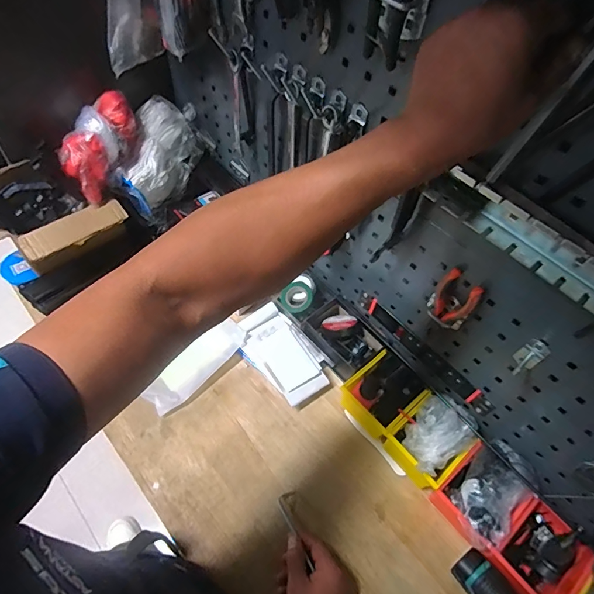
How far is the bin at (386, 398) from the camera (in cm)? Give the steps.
Endpoints: (355, 419), (407, 366)
True span ≈ 13.2 cm
Span in pixels = √((407 − 355)² + (419 − 366)²) = 74 px
Focal length ≈ 410 px
Depth = focal length × true span ÷ span in pixels = 410 × 13.2 ÷ 74 = 73.1 cm
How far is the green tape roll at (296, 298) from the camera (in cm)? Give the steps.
Endpoints: (285, 308), (308, 285)
True span ≈ 6.3 cm
Span in pixels = √((308 − 285)² + (308 − 285)²) = 33 px
Depth = focal length × true span ÷ span in pixels = 410 × 6.3 ÷ 33 = 78.3 cm
